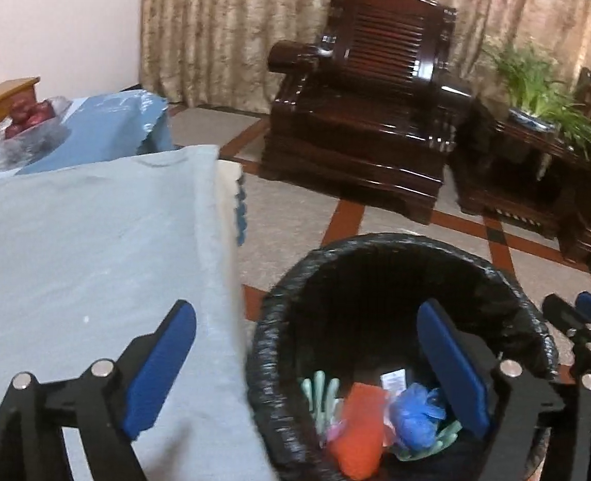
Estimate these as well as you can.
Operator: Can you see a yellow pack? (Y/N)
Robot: N.
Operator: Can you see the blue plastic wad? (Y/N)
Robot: Y.
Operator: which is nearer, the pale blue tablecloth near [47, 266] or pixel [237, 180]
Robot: pale blue tablecloth near [47, 266]
